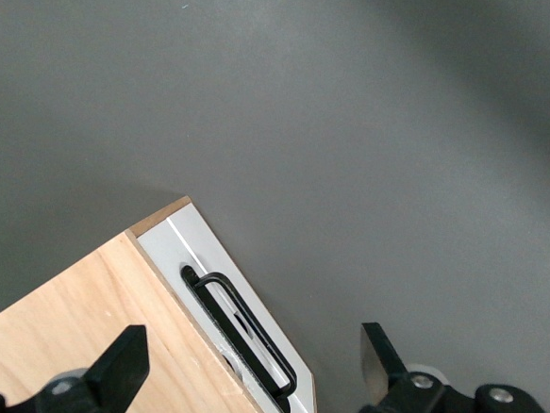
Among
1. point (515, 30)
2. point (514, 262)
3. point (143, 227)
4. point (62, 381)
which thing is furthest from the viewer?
point (514, 262)

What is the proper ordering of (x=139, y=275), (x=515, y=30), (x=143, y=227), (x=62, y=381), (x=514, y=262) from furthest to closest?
(x=514, y=262) → (x=515, y=30) → (x=143, y=227) → (x=139, y=275) → (x=62, y=381)

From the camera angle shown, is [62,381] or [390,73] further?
[390,73]

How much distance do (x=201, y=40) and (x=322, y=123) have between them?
198mm

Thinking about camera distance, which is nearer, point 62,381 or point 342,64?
point 62,381

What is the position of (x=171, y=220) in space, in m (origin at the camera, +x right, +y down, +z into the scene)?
(-0.124, 0.016, 0.438)

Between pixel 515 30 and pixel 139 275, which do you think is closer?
pixel 139 275

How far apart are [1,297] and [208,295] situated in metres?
0.431

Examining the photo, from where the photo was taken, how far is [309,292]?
56.3cm

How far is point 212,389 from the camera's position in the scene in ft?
1.131

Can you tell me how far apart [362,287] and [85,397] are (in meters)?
0.498

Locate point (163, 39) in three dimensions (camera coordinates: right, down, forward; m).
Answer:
(-0.151, -0.227, 0.496)

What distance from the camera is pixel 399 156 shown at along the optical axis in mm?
512

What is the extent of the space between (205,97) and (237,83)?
49 millimetres

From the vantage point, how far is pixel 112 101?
0.518m

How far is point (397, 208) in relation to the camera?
1.732 feet

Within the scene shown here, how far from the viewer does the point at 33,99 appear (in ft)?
1.712

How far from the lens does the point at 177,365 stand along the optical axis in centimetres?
34.4

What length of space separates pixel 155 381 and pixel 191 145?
12.21 inches

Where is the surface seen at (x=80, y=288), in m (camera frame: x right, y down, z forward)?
(-0.178, 0.075, 0.334)

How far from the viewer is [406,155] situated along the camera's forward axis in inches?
20.12

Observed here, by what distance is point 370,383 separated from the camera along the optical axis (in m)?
0.135

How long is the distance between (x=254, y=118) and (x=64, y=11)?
29.2 cm
